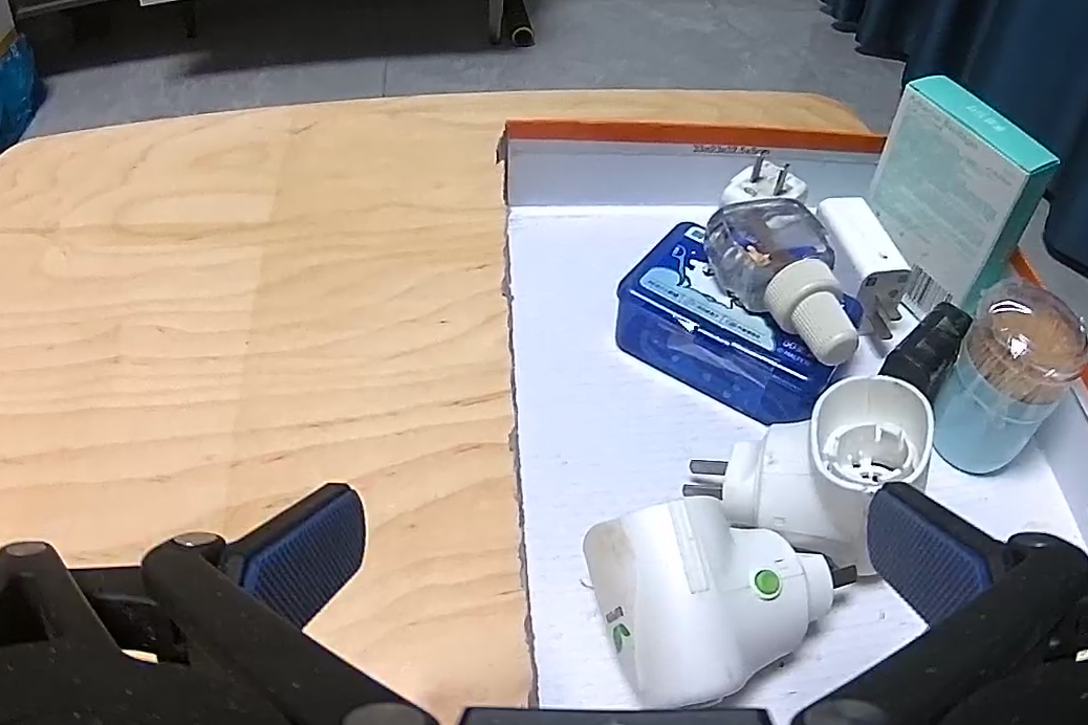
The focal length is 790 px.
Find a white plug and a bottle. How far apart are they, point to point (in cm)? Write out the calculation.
White plug: at (706, 601), depth ≈ 20.0 cm
Bottle: at (770, 256), depth ≈ 29.6 cm
Offset in the image plane ≈ 10.6 cm
Depth offset = 29.6 - 20.0 = 9.6 cm
Straight-line distance = sqrt(offset in the image plane^2 + depth offset^2) = sqrt(10.6^2 + 9.6^2) = 14.3 cm
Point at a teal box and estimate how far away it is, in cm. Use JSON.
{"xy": [957, 190], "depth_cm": 32.5}
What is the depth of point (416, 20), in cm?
133.2
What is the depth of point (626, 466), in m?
0.280
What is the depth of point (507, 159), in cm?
37.6
